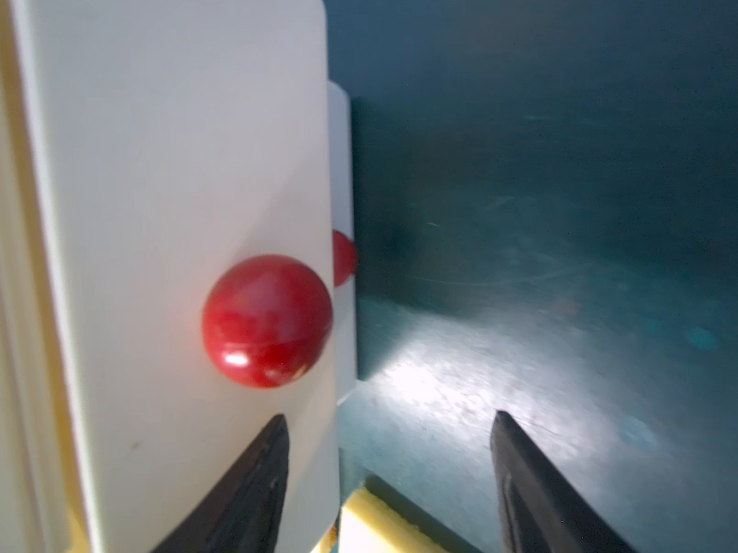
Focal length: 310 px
Q: Length of the straight line joining the knob at (267, 320) and the surface at (366, 449)? Answer in inches. No need to be exact. Leave out the unit.
A: 7
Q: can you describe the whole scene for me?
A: a white panel with a shiny red round knob runs down the left side, with another white panel and red knob partly hidden behind it. two dark gripper fingers come in from the bottom, near a pale yellow block-like object. the rest of the view is a dark, slightly shiny surface with a bright glare on it.
Q: Please tell me the depth of the knob at (267, 320) as seen from the camera. Answer in inches. No need to be exact. Leave out the unit.
A: 4
Q: Checking: how far is the surface at (111, 36) from my camera right now? Answer in inches. No need to be exact. Leave out the unit.
A: 3
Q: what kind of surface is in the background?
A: a dark, slightly shiny blue-green surface
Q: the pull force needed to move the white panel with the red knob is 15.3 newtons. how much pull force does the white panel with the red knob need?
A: it needs 15.3 newtons of pull force.
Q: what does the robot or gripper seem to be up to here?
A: it looks like the gripper is reaching toward a white drawer front with a red knob, maybe to open or close it.
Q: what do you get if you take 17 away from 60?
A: 60 minus 17 is 43.
